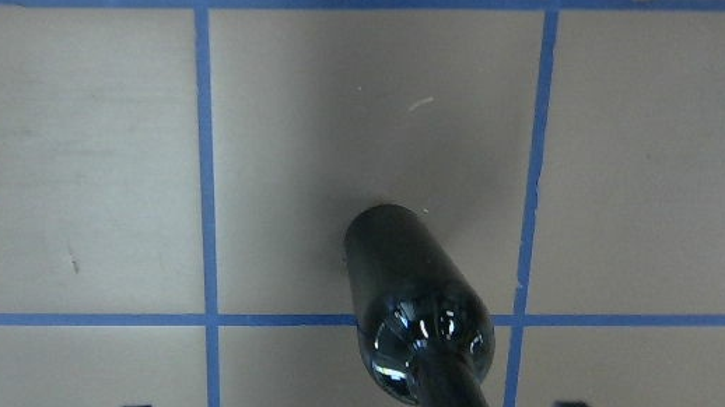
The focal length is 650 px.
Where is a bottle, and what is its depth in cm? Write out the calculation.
Pixel: (423, 320)
Edge pixels: (381, 387), (485, 311)
Apparent span = sqrt((485 - 381)^2 + (387 - 311)^2) = 129 px
Real span: about 6.8 cm
Distance = focal length * real span / apparent span = 650 * 6.8 / 129 = 34.3 cm
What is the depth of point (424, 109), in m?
0.46
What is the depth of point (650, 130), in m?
0.47
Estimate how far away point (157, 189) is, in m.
0.48
